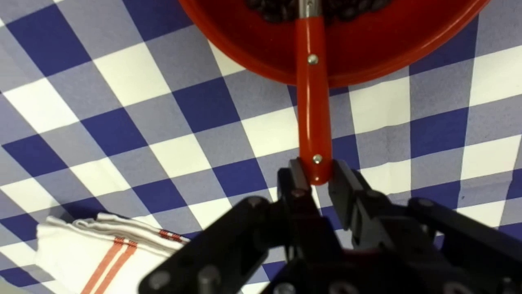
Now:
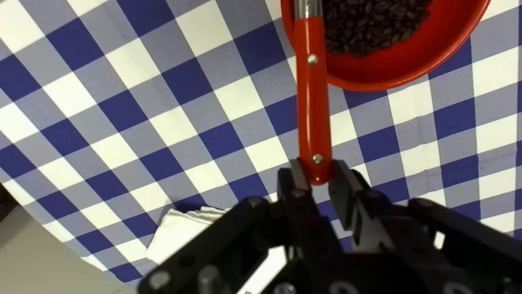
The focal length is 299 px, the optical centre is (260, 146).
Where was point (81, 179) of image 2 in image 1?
out of view
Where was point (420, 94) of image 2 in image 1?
[395, 94]
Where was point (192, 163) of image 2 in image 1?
[79, 159]
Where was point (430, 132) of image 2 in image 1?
[402, 147]
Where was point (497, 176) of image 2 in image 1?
[481, 208]
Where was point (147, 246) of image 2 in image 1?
[35, 252]
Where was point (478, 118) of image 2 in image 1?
[470, 135]
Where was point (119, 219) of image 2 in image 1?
out of view
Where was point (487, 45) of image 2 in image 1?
[501, 33]
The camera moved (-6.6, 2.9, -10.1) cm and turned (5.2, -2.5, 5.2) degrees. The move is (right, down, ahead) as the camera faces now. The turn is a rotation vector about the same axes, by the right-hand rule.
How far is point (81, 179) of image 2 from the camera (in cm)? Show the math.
Match in image 1: out of view, so can't triangulate
Depth ~ 39.7 cm
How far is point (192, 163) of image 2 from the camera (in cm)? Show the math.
Match in image 1: (79, 159)
Lens distortion: small
Corrected for the turn = (79, 159) rotated by (-5.2, 2.5, -5.2) degrees = (98, 201)
Parallax in x = 98 - 192 = -94 px
Pixels from centre = 98 - 260 = -162 px
Depth = (focal length * move right - pixels from centre * move ahead) / parallax = (299 * (-6.6) - (-162) * (-10.1)) / (-94) = (-1973.4 - 1636.2) / (-94) = -3609.6 / (-94) = 38.4 cm
